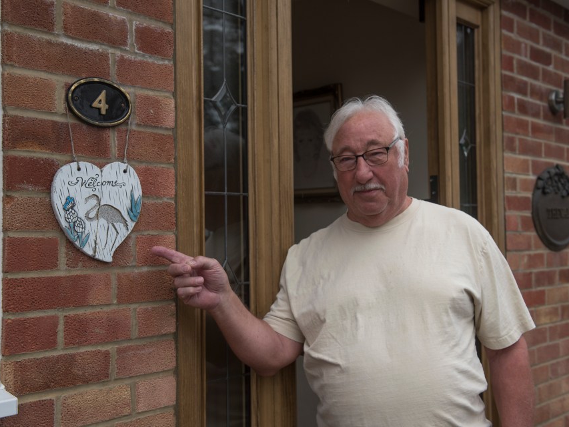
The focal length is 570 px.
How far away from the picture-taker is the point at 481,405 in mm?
1835

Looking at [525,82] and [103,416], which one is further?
[525,82]

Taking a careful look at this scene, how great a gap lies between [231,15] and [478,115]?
60.8 inches

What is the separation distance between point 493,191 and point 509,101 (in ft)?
1.65

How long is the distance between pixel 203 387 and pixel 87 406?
40 cm

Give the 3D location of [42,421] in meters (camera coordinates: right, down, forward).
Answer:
(-0.58, 0.50, 1.37)

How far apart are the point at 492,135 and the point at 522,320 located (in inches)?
50.1

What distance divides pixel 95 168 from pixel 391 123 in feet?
3.12

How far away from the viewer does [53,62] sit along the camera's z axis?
141 centimetres

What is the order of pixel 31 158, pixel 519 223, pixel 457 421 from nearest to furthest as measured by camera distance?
pixel 31 158
pixel 457 421
pixel 519 223

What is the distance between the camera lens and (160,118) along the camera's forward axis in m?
1.63

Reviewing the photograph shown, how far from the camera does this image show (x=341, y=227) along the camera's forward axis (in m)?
2.00

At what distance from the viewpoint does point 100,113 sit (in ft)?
4.88

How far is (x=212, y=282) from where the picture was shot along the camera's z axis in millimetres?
1641

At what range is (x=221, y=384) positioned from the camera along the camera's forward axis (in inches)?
72.9

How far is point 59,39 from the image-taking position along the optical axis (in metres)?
1.42

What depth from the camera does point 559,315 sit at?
3209 mm

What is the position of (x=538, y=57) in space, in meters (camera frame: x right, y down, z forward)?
(1.43, -0.88, 3.21)

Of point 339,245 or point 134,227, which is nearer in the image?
point 134,227

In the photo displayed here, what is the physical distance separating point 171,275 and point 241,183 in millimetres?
458

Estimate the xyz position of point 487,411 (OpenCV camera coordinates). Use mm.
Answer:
(988, 964, 2783)

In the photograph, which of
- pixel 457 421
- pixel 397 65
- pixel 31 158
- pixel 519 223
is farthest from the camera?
pixel 397 65
